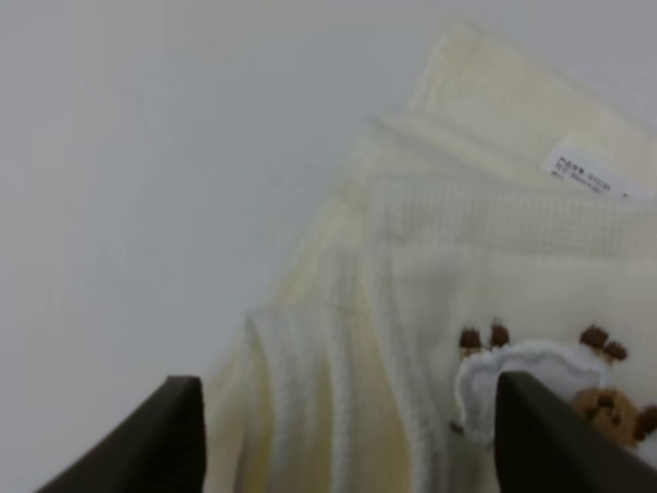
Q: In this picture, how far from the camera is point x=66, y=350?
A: It's 0.163 m away.
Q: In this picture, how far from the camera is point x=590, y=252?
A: It's 0.158 m away.
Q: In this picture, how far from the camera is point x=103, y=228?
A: It's 0.168 m away.
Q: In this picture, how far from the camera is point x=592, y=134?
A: It's 0.169 m away.
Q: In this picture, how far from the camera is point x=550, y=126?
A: It's 0.169 m away.
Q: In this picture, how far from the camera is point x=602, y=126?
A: It's 0.169 m away.
